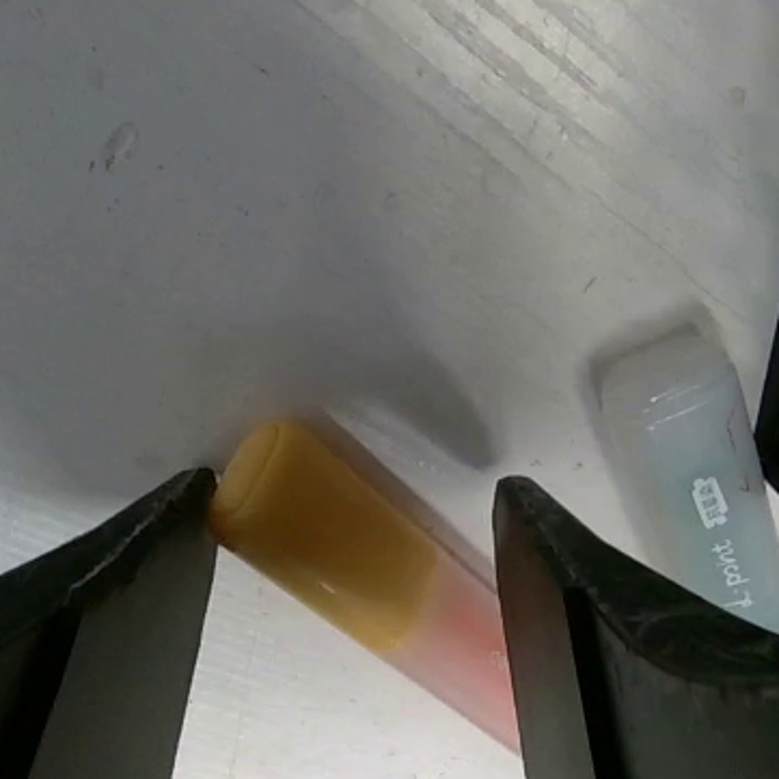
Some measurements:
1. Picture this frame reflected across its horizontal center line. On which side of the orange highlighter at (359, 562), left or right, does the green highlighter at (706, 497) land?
right
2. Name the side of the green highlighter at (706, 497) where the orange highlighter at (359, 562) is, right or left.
left
